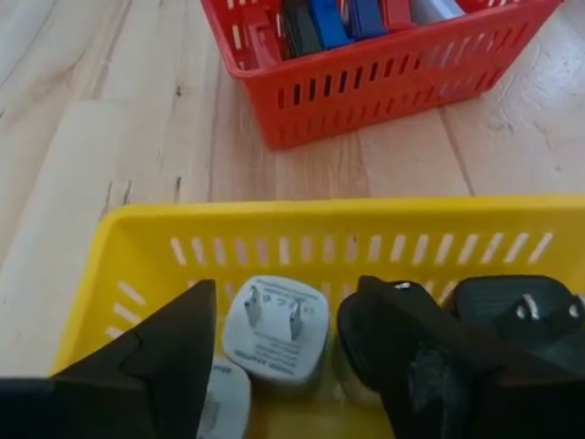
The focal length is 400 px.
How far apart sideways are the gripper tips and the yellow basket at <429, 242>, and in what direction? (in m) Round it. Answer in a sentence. To line the gripper up with the yellow basket at <429, 242>, it needs to move 0.04 meters right.
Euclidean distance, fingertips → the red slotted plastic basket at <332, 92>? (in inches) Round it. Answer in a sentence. The gap between the jaw tips and the red slotted plastic basket at <332, 92> is about 4 inches.
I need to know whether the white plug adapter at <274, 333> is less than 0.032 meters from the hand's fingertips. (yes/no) Yes
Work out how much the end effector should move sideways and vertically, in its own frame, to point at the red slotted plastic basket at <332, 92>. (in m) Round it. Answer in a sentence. The sideways and vertical offset from the gripper's axis to the red slotted plastic basket at <332, 92> is 0.02 meters right and 0.05 meters up.
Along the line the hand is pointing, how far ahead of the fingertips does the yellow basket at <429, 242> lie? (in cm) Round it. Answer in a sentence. Along where the gripper points, the separation between its tips and the yellow basket at <429, 242> is 1 centimeter.
